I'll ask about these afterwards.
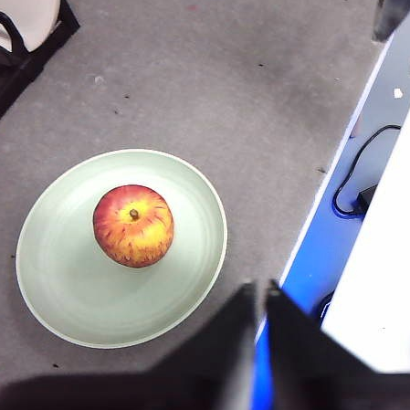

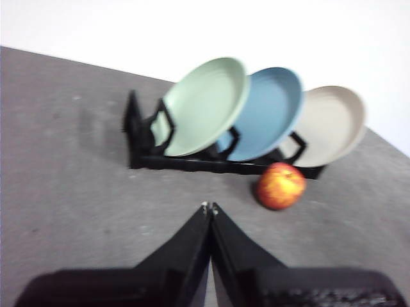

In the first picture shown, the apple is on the left.
